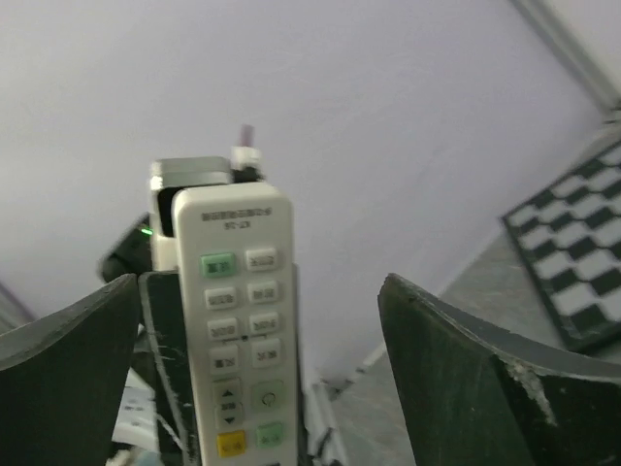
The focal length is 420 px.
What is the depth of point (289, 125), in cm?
72.6
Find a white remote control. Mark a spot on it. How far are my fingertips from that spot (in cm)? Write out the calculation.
Where the fingertips would meet: at (259, 281), depth ~ 15.0 cm
White remote control: at (233, 217), depth ~ 14.2 cm
Ahead = object depth - fingertip depth = 14.2 - 15.0 = -0.8 cm
Right of the fingertips ~ -0.9 cm
Down from the fingertips ~ -2.2 cm
Straight-line distance = sqrt(ahead**2 + right**2 + down**2) = sqrt((-0.8)**2 + (-0.9)**2 + (-2.2)**2) = 2.5 cm
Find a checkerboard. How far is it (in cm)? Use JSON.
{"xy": [593, 230], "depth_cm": 51.3}
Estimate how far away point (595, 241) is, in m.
0.50
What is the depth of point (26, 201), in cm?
72.9
